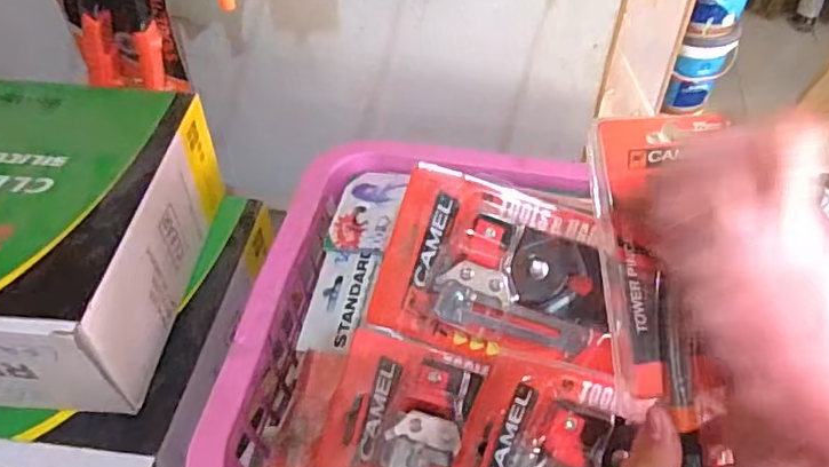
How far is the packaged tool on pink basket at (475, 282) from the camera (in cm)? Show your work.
Edges: (369, 301), (613, 360)
Actual size ≈ 14.9 cm
Apparent size = sqrt((613 - 369)^2 + (360 - 301)^2) = 251 px
Focal length ≈ 640 px
Distance from the camera = focal length * actual size / apparent size = 640 * 14.9 / 251 = 38.0 cm
